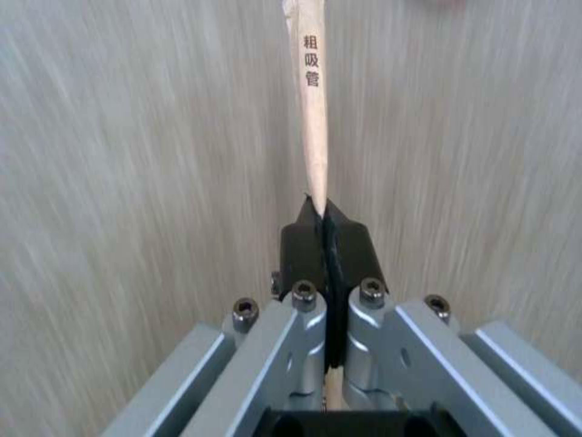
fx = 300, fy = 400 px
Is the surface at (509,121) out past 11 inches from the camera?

no

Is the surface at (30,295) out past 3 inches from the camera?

yes

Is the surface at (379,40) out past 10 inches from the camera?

no

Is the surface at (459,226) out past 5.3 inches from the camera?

yes

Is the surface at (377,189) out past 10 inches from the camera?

no

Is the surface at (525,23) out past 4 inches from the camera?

yes

